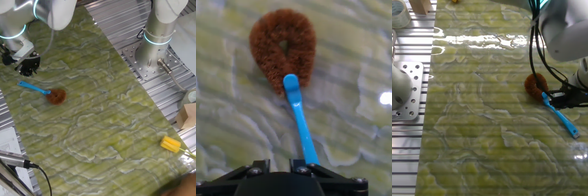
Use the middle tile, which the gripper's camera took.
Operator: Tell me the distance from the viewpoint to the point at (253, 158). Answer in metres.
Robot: The camera is 0.343 m from the point at (253, 158).
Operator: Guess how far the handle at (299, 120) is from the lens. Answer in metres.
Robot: It's roughly 0.320 m from the lens.
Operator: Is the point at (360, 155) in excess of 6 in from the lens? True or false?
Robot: True
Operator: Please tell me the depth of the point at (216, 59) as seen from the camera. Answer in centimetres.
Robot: It's about 33.6 cm away.
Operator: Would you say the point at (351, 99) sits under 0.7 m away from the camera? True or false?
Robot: True
